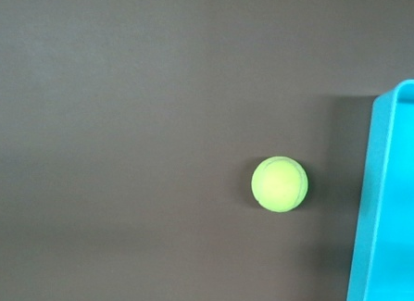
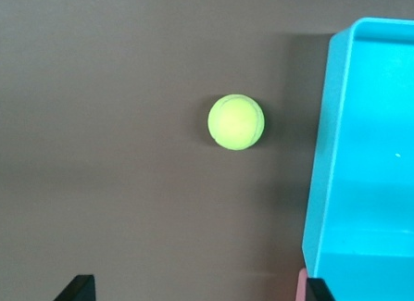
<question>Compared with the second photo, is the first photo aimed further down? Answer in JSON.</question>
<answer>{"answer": "no"}</answer>
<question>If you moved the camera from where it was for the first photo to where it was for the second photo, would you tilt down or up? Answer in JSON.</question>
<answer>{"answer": "down"}</answer>
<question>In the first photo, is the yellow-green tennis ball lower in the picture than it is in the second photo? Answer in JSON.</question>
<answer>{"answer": "yes"}</answer>
